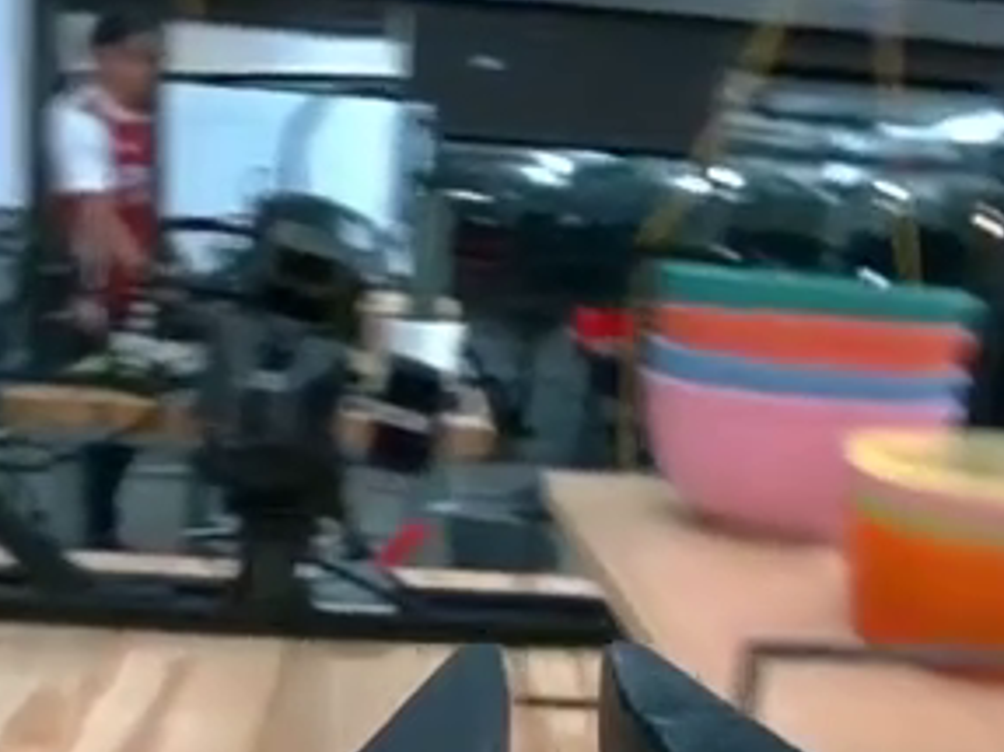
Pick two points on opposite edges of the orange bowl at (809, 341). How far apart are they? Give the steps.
Physical size ≈ 15.1 cm
Edges: (657, 328), (975, 352)
Apparent size = √((975 − 657)² + (352 − 328)²) = 319 px
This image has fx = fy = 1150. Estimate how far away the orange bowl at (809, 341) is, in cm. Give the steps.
Distance from the camera = focal length × physical size / apparent size = 1150 × 15.1 / 319 = 54.4 cm
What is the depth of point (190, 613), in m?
0.788
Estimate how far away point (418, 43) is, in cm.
354.6
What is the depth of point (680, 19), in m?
3.625
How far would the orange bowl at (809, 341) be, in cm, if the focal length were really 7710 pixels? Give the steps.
Distance from the camera = focal length × physical size / apparent size = 7710 × 15.1 / 319 = 365.0 cm
